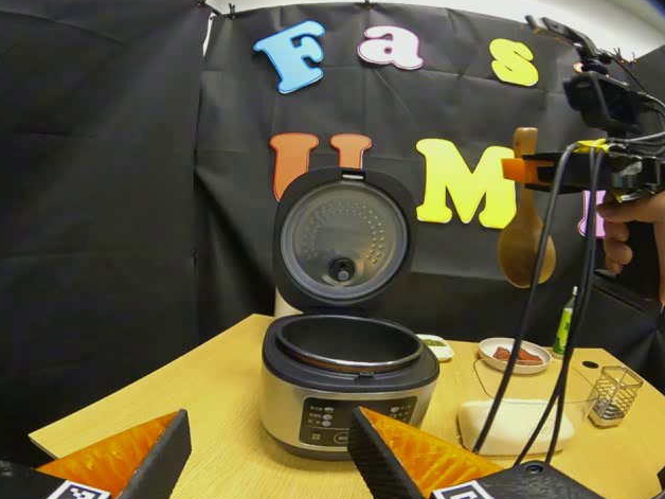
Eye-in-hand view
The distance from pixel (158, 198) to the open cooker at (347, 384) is 867 millimetres.
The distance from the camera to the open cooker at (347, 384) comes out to 323 millimetres.
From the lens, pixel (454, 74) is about 997 millimetres away.
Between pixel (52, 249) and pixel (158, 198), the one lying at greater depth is pixel (158, 198).
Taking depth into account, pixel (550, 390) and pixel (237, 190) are 1077 millimetres apart.
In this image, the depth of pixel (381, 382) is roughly 324 millimetres.
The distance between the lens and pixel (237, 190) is 1050 millimetres.
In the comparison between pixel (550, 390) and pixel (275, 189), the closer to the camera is pixel (550, 390).
